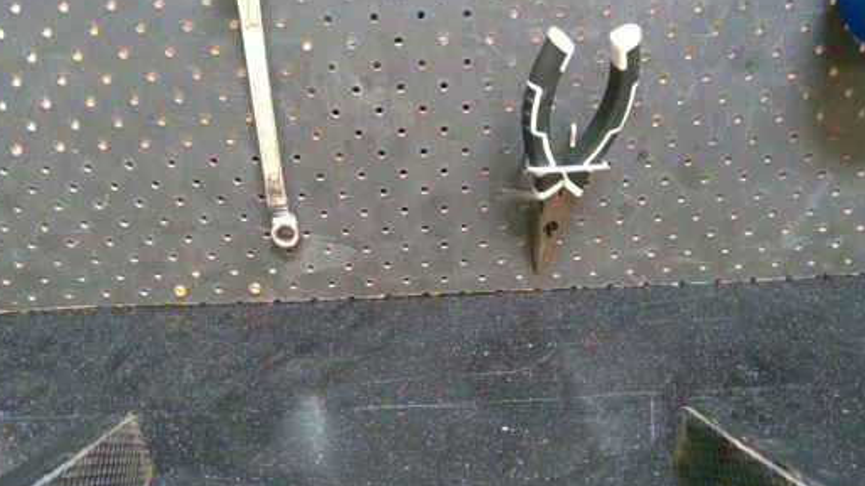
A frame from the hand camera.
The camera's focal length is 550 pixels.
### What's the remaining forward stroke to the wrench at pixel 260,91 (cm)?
24.3

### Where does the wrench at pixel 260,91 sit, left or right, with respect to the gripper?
left

